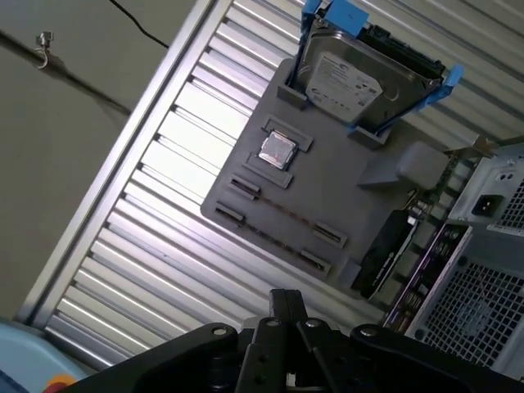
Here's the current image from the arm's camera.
Across, is the square silver processor at (x=277, y=151) bigger than 20 millimetres? (Y/N)
Answer: Y
